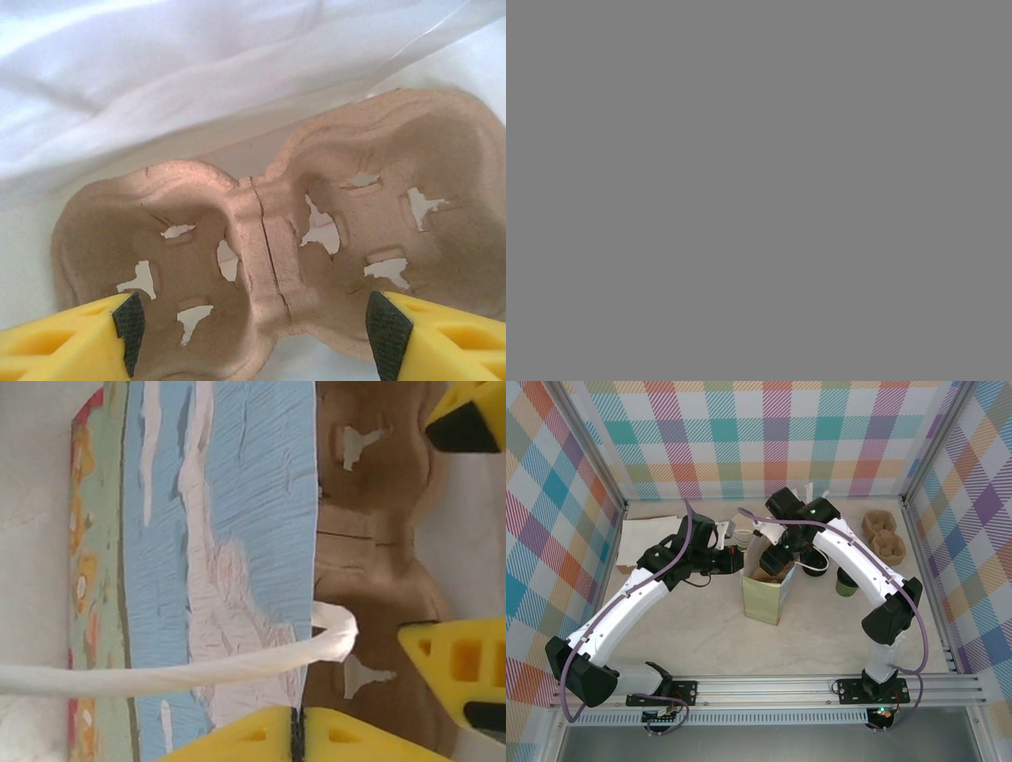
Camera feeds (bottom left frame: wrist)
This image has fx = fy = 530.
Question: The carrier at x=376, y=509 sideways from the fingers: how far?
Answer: 1.3 inches to the right.

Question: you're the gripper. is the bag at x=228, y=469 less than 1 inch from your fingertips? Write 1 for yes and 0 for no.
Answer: 0

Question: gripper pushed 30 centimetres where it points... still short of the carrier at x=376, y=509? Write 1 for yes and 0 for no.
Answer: 0

